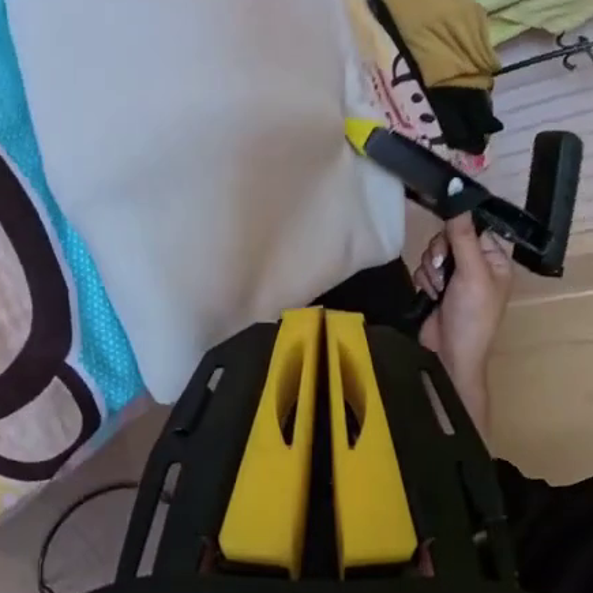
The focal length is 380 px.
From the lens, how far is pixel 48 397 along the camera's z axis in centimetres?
13.3

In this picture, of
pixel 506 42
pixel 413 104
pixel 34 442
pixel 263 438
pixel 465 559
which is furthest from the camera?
pixel 506 42

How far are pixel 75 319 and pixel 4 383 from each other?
38mm

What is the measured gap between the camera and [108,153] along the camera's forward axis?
0.14 meters

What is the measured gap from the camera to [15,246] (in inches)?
4.93

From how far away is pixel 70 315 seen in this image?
140 mm

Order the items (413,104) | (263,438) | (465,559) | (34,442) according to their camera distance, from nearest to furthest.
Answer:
(465,559), (263,438), (34,442), (413,104)

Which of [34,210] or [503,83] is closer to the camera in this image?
[34,210]

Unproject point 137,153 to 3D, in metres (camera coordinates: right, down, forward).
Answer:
(-0.069, -0.062, 0.152)

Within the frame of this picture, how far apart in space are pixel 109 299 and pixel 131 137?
69 mm

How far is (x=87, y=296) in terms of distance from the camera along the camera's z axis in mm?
145

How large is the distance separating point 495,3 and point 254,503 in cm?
205.4

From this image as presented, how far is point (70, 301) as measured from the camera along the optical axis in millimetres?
140

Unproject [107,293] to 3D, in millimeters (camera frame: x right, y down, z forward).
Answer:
(-79, -2, 151)

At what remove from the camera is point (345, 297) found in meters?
0.38

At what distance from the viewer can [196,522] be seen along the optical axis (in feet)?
0.21

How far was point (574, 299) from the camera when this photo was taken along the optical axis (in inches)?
52.10

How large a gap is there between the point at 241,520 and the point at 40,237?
13.0 centimetres

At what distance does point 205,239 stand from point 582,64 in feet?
7.46

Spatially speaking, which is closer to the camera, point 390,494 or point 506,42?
point 390,494

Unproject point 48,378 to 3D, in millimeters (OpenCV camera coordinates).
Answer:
(-99, 30, 133)

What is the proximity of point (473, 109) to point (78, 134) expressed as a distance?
2.194 feet
